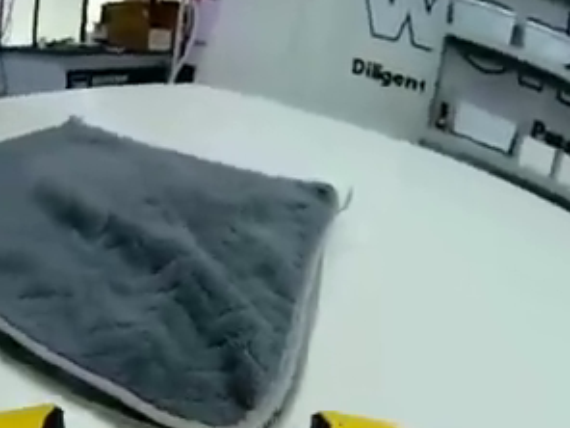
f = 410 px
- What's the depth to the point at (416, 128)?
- roughly 259.0 cm
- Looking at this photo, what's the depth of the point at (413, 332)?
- roughly 27.0 cm
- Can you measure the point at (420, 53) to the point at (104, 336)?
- roughly 270.8 cm
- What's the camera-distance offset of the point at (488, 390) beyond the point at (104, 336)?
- roughly 5.0 cm
